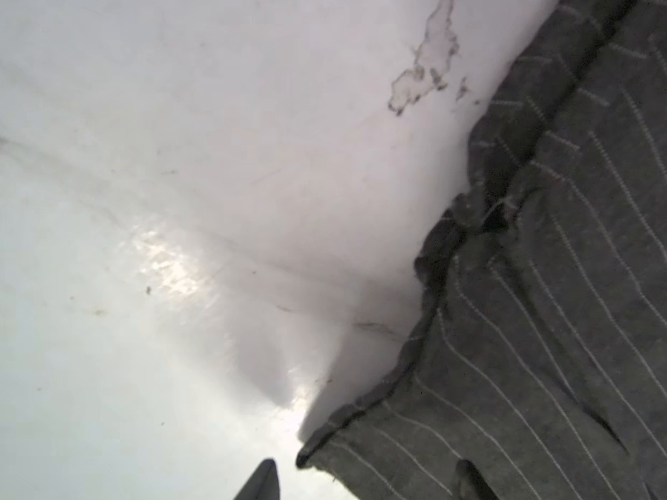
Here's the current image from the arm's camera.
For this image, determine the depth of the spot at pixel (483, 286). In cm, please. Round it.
around 10 cm

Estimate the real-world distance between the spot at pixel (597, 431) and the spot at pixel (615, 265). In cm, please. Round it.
around 5 cm

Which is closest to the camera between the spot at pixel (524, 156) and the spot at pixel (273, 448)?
the spot at pixel (524, 156)

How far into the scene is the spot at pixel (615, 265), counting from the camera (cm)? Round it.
around 9 cm

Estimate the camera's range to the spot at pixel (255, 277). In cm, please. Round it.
around 10 cm

